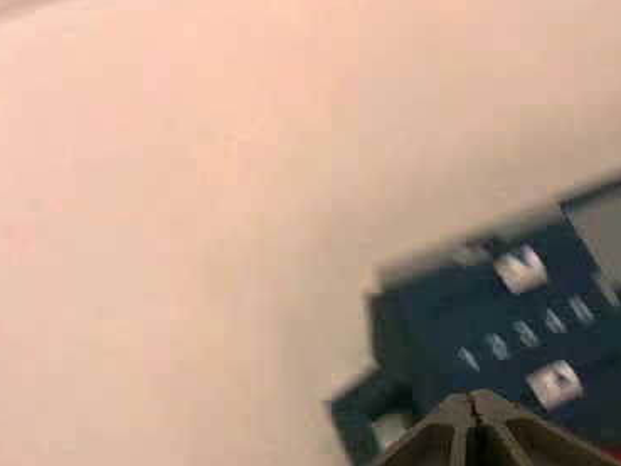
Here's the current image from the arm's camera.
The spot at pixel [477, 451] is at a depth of 0.114 m.
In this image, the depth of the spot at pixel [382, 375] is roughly 0.323 m.
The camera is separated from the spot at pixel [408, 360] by 0.325 m.
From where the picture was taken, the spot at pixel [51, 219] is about 0.483 m away.
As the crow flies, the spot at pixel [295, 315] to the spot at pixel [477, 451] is 0.323 m.
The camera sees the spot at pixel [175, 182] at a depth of 0.489 m.
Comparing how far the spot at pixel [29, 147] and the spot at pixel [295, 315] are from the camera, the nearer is the spot at pixel [295, 315].
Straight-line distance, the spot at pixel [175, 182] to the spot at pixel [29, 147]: 0.101 m.
